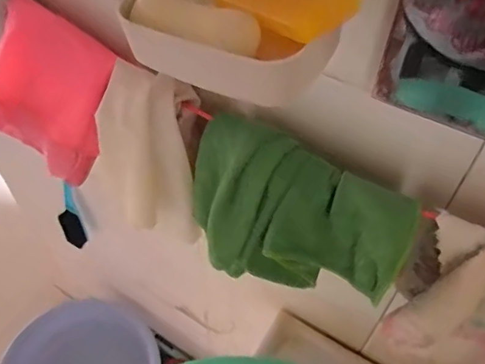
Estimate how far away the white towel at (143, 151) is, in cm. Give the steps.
Opposite edges: (138, 67), (138, 228)
Actual span ≈ 13.9 cm
Span in the image = 228 - 67 = 161 px
Focal length ≈ 480 px
Depth = focal length × actual span / span in the image = 480 × 13.9 / 161 = 41.4 cm
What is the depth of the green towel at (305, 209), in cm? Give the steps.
Opposite edges: (194, 178), (409, 253)
Actual span ≈ 17.9 cm
Span in the image = √((409 - 194)² + (253 - 178)²) = 228 px
Depth = focal length × actual span / span in the image = 480 × 17.9 / 228 = 37.7 cm
